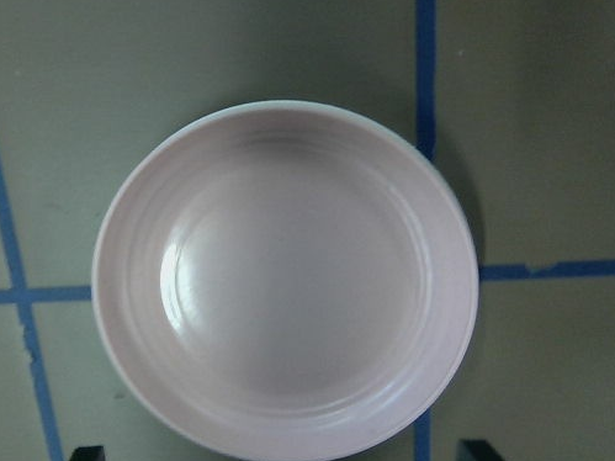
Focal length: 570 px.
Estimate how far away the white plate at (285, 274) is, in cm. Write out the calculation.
Actual size ~ 20.3 cm
Opposite edges: (154, 151), (417, 414)
Size in the image = sqrt((417 - 154)**2 + (414 - 151)**2) = 372 px
Distance = focal length * actual size / size in the image = 570 * 20.3 / 372 = 31.1 cm
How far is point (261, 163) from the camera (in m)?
0.308
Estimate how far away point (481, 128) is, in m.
0.302
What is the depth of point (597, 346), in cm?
33.1
